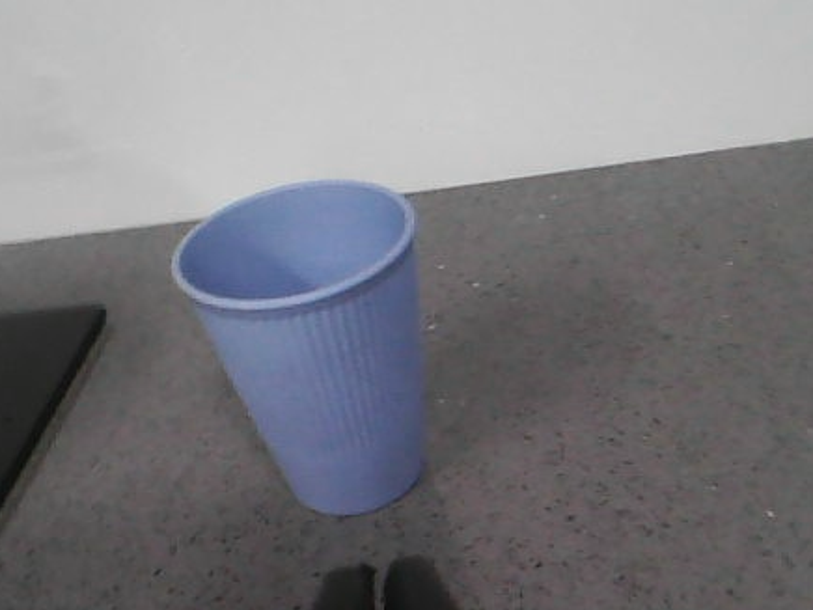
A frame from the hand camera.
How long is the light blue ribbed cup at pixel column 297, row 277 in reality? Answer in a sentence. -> In the real world, the longest dimension of the light blue ribbed cup at pixel column 297, row 277 is about 12.1 centimeters.
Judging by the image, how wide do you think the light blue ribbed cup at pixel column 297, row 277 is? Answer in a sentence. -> The light blue ribbed cup at pixel column 297, row 277 is roughly 6.9 centimeters across.
